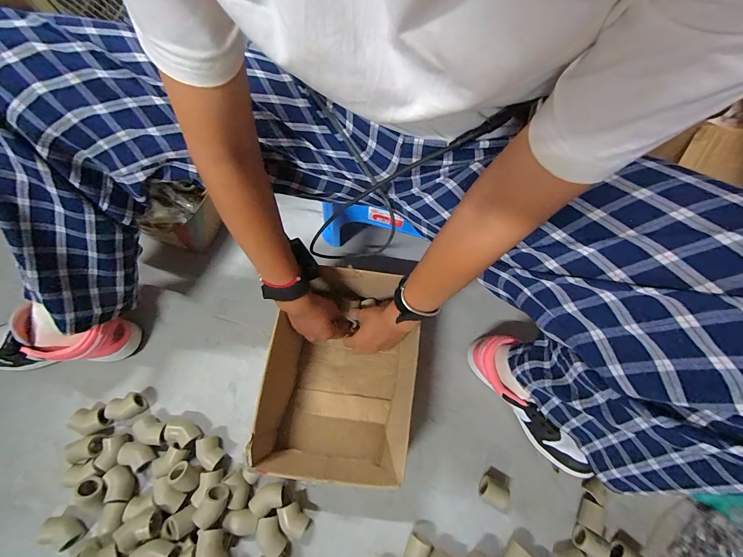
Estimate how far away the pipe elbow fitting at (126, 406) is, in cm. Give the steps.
Opposite edges: (104, 415), (146, 399)
Real span ≈ 7.8 cm
Apparent span = √((146 − 104)² + (415 − 399)²) = 45 px
Focal length ≈ 320 px
Depth = focal length × real span ÷ apparent span = 320 × 7.8 ÷ 45 = 55.5 cm
